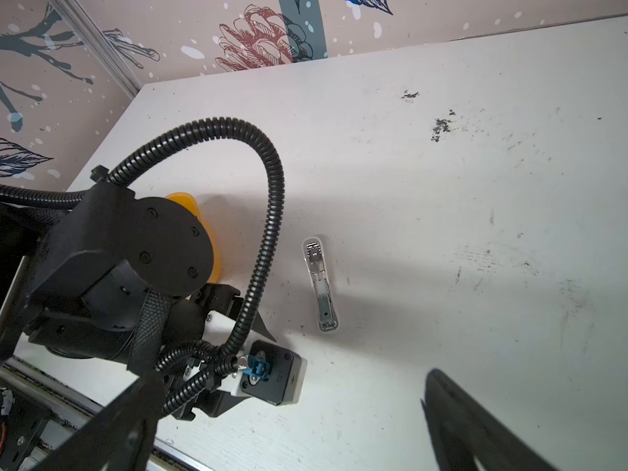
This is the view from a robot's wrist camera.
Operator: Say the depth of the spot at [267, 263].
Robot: Seen from the camera, the spot at [267, 263] lies at a depth of 154 millimetres.
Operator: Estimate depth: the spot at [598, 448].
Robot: The spot at [598, 448] appears at a camera distance of 240 millimetres.
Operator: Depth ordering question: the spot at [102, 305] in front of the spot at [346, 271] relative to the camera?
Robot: yes
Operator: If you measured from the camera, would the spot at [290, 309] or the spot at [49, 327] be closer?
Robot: Looking at the spot at [290, 309] and the spot at [49, 327], what sits nearer the lens is the spot at [49, 327].
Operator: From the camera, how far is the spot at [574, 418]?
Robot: The z-distance from the camera to the spot at [574, 418] is 251 millimetres.
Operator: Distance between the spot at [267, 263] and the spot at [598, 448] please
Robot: The spot at [267, 263] and the spot at [598, 448] sit about 312 millimetres from each other.
